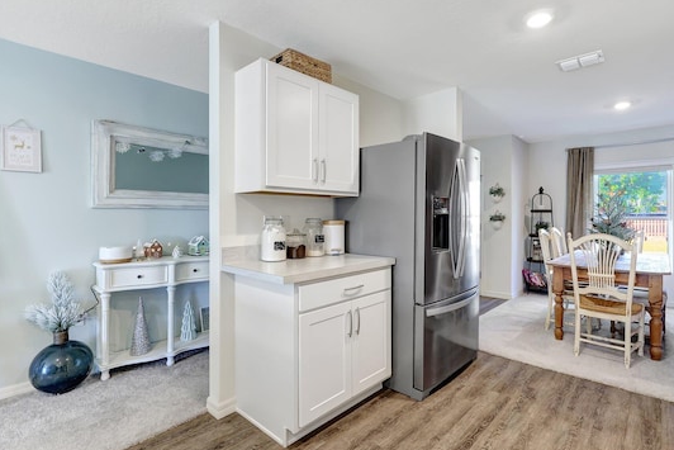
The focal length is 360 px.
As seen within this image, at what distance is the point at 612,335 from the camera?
3.43 m

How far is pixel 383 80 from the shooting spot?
3215mm

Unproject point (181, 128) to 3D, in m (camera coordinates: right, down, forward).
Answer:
(-1.45, -0.91, 3.45)

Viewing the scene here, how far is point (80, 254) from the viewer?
2.94m

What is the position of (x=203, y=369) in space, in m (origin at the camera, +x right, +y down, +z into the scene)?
(-1.08, 1.18, 3.00)

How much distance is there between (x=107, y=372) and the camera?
286cm

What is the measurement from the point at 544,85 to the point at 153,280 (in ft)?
12.7

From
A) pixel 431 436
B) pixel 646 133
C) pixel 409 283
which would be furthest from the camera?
pixel 646 133

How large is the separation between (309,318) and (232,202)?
942mm

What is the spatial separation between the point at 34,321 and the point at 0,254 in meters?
0.52

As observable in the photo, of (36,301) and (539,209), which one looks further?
(539,209)

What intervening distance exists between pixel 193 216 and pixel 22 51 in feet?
5.46

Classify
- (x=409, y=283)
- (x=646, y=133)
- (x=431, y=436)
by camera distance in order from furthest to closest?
(x=646, y=133) > (x=409, y=283) > (x=431, y=436)

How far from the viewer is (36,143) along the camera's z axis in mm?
2737

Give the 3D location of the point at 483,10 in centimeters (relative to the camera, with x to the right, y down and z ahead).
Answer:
(89, -130, 210)

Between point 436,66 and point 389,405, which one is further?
point 436,66

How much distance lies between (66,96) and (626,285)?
5.05 meters

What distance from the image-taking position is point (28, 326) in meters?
2.74

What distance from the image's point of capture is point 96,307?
300 centimetres

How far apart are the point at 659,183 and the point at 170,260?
6.26m

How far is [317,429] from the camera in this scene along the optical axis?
83.5 inches

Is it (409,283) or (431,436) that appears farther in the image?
(409,283)

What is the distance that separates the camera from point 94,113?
2.97m
